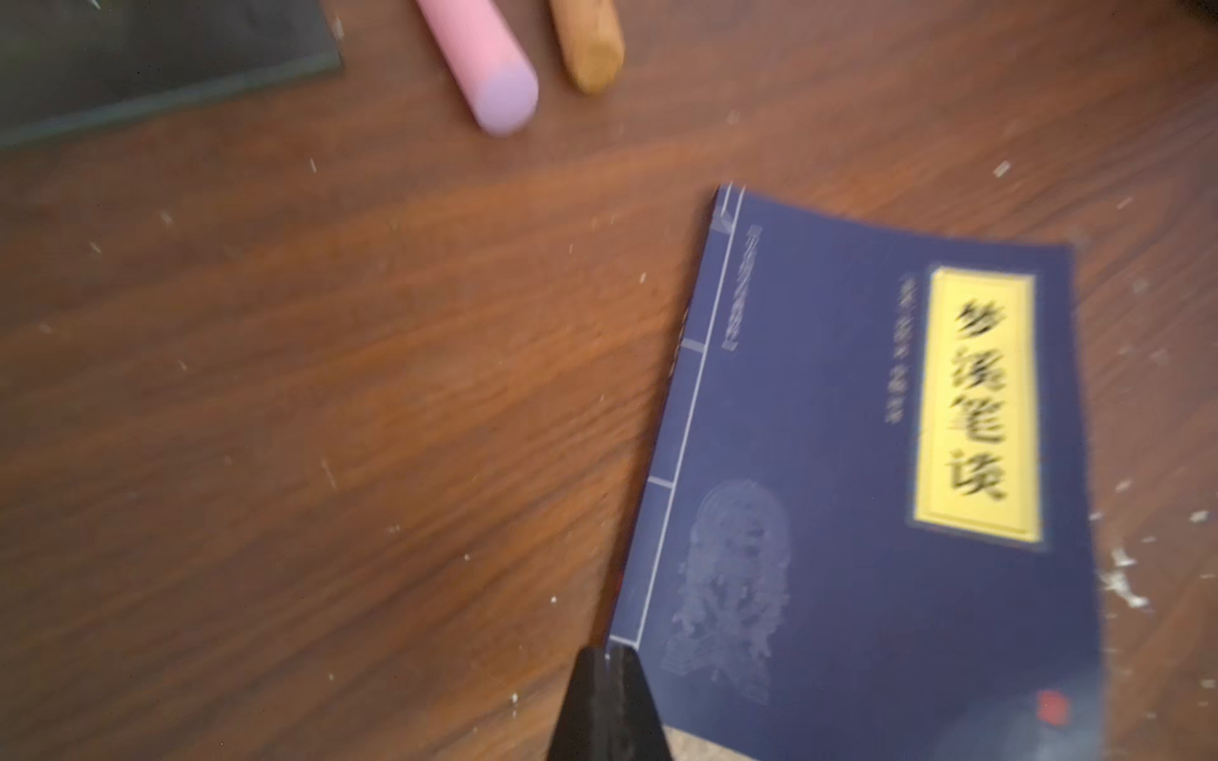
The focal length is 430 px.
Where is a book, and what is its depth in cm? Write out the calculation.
Pixel: (860, 598)
Edges: (652, 458), (1091, 539)
Apparent size = √((1091 − 652)² + (539 − 458)²) = 446 px
True size ≈ 14.5 cm
Distance from the camera = focal length × true size / apparent size = 430 × 14.5 / 446 = 14.0 cm
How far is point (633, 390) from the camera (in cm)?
15.9
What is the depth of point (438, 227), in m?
0.157
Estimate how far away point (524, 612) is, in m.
0.139
